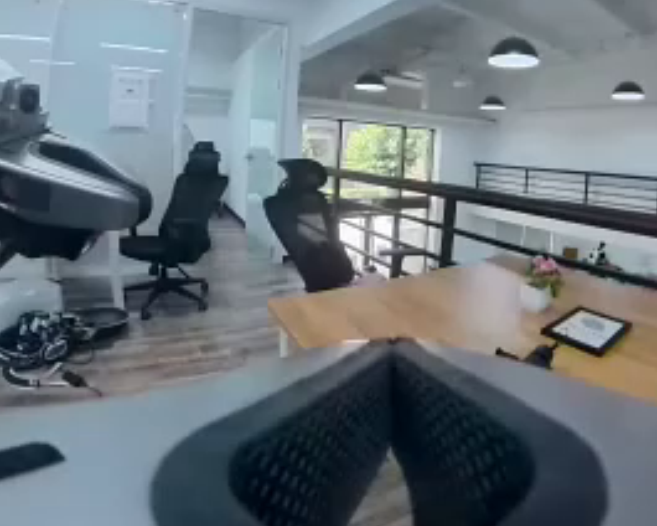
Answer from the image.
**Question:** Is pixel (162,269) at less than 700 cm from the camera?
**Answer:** yes

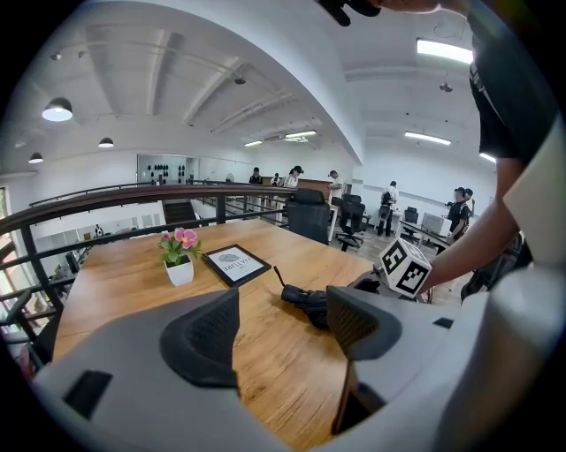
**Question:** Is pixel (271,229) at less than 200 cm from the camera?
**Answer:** yes

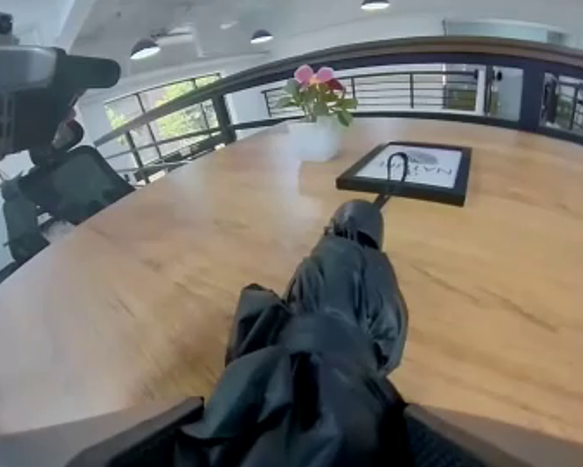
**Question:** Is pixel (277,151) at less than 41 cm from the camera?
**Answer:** no

